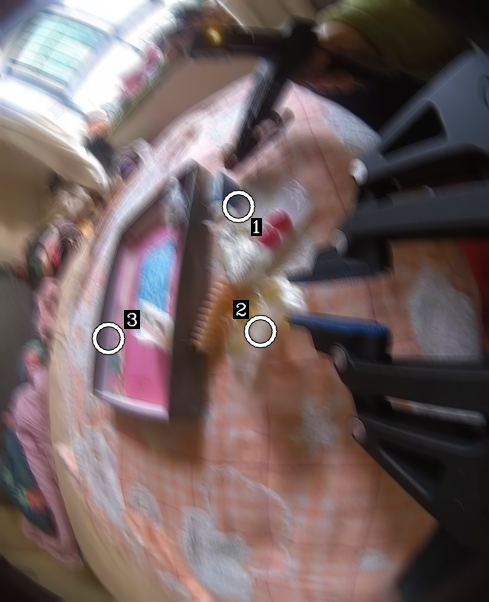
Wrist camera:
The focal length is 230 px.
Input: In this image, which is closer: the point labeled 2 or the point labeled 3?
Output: the point labeled 2
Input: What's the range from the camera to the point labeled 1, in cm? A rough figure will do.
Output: 25 cm
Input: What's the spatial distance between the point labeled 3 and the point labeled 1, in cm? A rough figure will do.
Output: 29 cm
